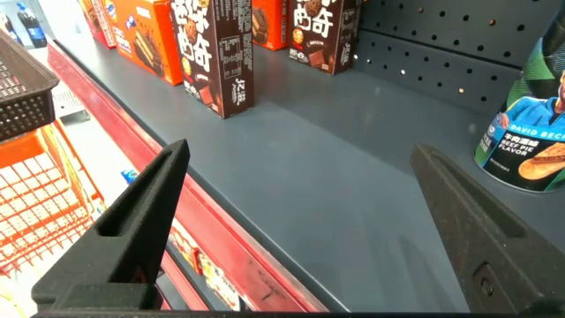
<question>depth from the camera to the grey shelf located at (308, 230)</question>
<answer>7.8 inches.</answer>
